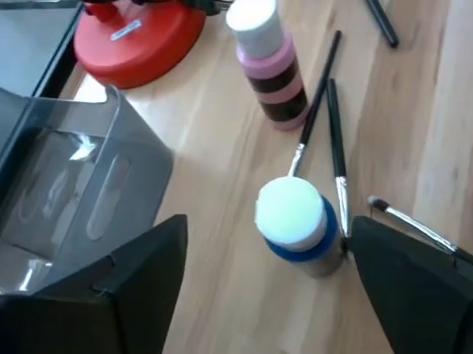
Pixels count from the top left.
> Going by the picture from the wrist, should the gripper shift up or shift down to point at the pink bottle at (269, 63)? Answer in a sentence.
To face the pink bottle at (269, 63) head-on, the arm should shift in its camera frame up.
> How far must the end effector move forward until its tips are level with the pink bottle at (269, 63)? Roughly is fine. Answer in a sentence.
The axial distance from the jaws to the pink bottle at (269, 63) is 10 cm.
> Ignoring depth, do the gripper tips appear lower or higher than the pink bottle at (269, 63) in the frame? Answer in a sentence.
The gripper tips are lower in the frame.
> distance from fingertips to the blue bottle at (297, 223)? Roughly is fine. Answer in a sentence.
The blue bottle at (297, 223) sits 2 cm from the gripper's fingertips.
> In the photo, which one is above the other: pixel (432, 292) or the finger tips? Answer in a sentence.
The finger tips appear above pixel (432, 292) in the photo.
